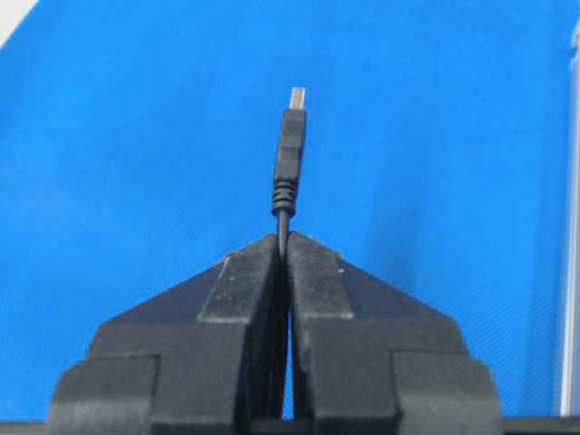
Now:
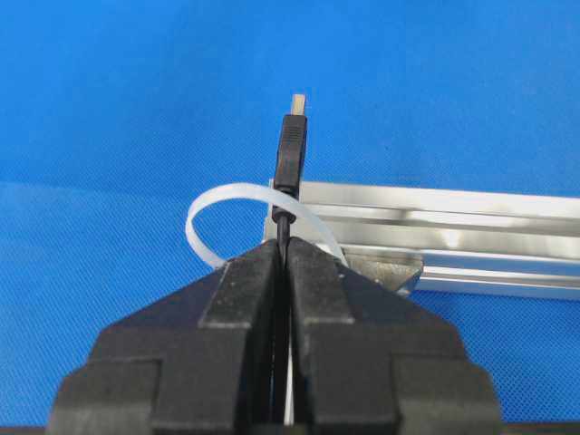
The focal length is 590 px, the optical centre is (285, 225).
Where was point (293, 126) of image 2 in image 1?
moved
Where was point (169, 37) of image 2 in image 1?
out of view
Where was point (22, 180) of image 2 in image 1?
out of view
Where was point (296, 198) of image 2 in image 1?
moved
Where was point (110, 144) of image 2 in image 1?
out of view
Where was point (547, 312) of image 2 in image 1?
out of view
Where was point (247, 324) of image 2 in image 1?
on the gripper
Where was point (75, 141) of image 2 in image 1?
out of view
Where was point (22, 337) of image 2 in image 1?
[374, 89]
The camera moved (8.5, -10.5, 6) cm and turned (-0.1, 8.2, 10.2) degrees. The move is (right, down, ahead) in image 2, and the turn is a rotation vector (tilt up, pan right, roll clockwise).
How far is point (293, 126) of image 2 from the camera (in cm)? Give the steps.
Match in image 1: it moved, so can't triangulate
Estimated depth ≈ 15.8 cm
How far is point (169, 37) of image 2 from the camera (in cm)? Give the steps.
Match in image 1: out of view, so can't triangulate
Estimated depth ≈ 29.3 cm
